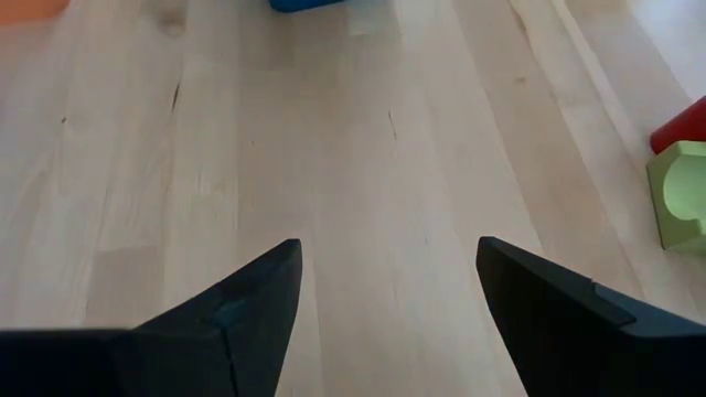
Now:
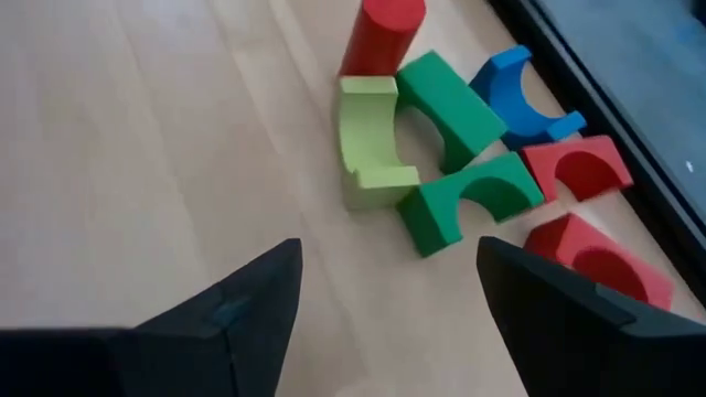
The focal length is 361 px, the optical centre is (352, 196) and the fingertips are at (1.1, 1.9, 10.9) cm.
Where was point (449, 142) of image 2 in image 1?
out of view
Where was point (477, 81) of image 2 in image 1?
out of view
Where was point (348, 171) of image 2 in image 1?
[676, 218]
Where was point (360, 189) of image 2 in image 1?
[700, 234]
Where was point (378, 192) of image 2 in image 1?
out of view
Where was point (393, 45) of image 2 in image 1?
out of view
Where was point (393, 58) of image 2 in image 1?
out of view
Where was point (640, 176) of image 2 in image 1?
out of view
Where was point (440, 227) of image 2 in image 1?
out of view
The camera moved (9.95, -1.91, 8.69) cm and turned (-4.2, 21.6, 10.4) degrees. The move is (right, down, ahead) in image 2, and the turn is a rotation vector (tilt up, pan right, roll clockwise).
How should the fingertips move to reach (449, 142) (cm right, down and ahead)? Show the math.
In image 1: out of view, so can't triangulate
Estimated depth ≈ 18.6 cm
Right of the camera = (x − centre x) × depth ÷ focal length = (449 − 352) × 18.6 ÷ 361 = 5.0 cm
Down from the camera = (y − centre y) × depth ÷ focal length = (142 − 196) × 18.6 ÷ 361 = -2.8 cm
From the fingertips = (right, down, depth) − fingertips = (5.0, -2.8, 18.6) − (1.1, 1.9, 10.9) = (3.9, -4.7, 7.7) cm
Would the fingertips close on that exact spot? no
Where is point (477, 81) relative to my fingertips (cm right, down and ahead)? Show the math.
In image 1: out of view, so can't triangulate
Estimated depth ≈ 21.6 cm
Right of the camera = (x − centre x) × depth ÷ focal length = (477 − 352) × 21.6 ÷ 361 = 7.5 cm
Down from the camera = (y − centre y) × depth ÷ focal length = (81 − 196) × 21.6 ÷ 361 = -6.9 cm
From the fingertips = (right, down, depth) − fingertips = (7.5, -6.9, 21.6) − (1.1, 1.9, 10.9) = (6.4, -8.8, 10.7) cm
Would the fingertips close on that exact spot? no
